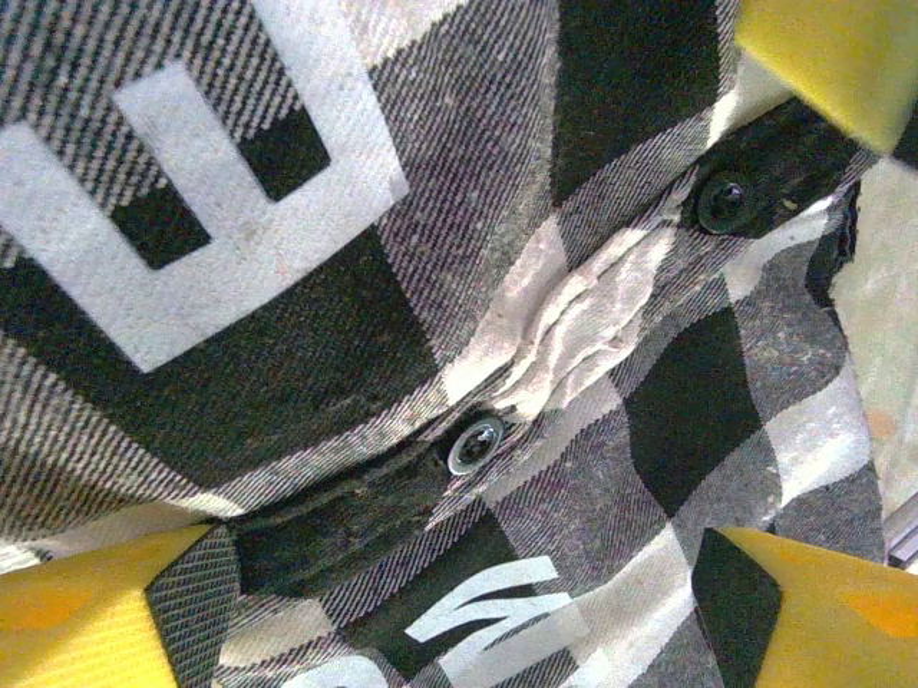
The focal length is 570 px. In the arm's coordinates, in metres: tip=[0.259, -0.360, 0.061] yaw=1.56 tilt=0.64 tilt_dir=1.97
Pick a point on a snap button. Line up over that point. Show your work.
Snap button: at (474, 442)
Where the gripper would land: (442, 499)
Offset right in the image ≈ 0.005 m
Offset up in the image ≈ 0.012 m
Image right, in the arm's axes = (cos(yaw), sin(yaw)) = (cos(1.56), sin(1.56)) = (0.011, 1.000)
Image up, in the arm's axes = (-sin(yaw), cos(yaw)) = (-1.000, 0.011)
Move = offset right * image right + offset up * image up = 0.005 * (0.011, 1.000) + 0.012 * (-1.000, 0.011) = (-0.012, 0.005) m
Goal = tip + move = (0.259, -0.360) + (-0.012, 0.005) = (0.247, -0.355) m
Length of the move = sqrt((-0.012)^2 + 0.005^2) = 0.013 m
Lined up already (within 0.02 m)? 0.013 < 0.02, so yes
